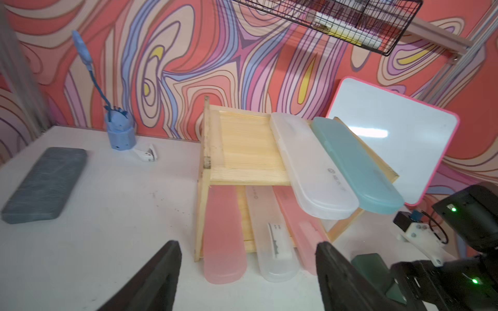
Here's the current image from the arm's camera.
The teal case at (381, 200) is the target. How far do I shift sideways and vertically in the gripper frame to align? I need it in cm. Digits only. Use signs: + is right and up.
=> (+16.7, -6.3)
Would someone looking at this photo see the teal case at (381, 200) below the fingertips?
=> no
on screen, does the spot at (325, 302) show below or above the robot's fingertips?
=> below
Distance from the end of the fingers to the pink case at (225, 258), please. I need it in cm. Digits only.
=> 25.2
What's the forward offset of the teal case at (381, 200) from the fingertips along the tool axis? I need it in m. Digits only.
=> 0.110
